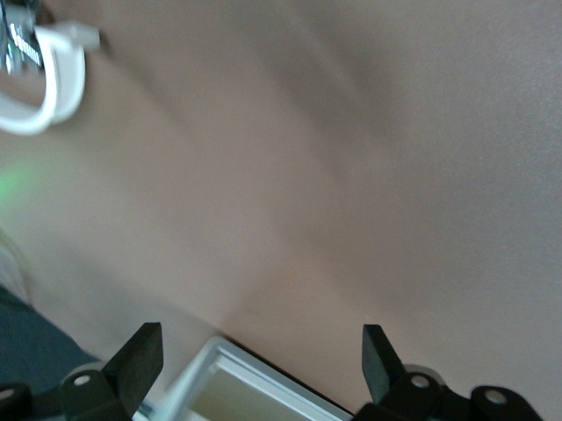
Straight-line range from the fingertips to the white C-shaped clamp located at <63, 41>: twenty-one centimetres.
